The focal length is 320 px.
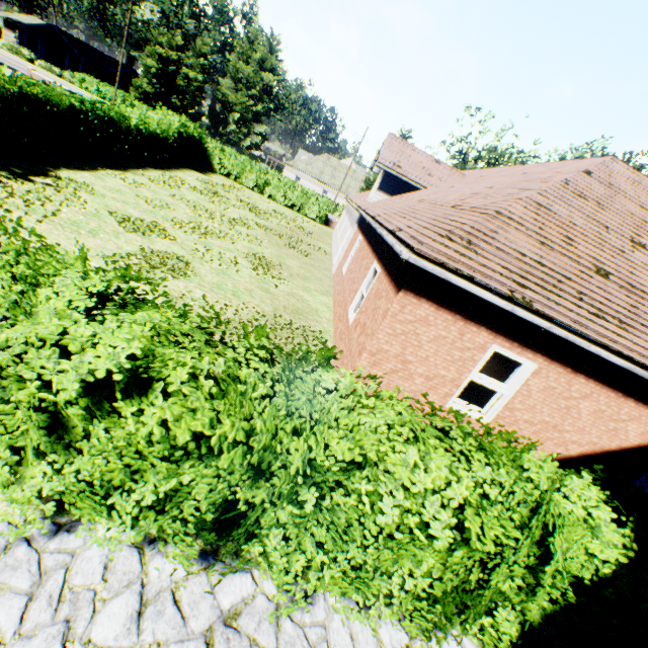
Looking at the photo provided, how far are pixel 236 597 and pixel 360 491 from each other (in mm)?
1756

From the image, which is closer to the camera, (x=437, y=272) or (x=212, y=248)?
(x=437, y=272)

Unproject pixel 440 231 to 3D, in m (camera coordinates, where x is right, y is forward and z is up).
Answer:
(2.12, 5.88, 1.68)

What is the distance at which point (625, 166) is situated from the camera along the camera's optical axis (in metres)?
9.32

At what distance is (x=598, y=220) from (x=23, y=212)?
13740 mm

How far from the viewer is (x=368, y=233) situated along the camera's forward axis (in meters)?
11.6

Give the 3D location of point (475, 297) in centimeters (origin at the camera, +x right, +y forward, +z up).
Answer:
(269, 575, 48)

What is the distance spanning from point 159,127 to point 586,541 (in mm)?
26599

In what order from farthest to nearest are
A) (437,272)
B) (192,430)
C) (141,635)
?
(437,272), (141,635), (192,430)

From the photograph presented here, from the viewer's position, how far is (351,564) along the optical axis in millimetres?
3158

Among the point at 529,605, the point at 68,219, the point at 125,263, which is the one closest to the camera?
the point at 529,605

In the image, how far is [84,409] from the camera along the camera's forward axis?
8.68 ft

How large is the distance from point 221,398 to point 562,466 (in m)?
8.17

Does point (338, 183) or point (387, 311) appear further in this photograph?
point (338, 183)

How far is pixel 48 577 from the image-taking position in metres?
2.72

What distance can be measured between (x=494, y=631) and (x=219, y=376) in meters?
4.01

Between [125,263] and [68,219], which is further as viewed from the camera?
[68,219]

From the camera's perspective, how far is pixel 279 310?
9.66 meters

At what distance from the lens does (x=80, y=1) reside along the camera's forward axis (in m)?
58.7

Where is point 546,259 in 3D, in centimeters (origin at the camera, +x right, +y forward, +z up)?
(428, 624, 124)

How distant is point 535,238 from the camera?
21.0ft

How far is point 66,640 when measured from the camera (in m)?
2.48

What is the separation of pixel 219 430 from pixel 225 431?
43mm
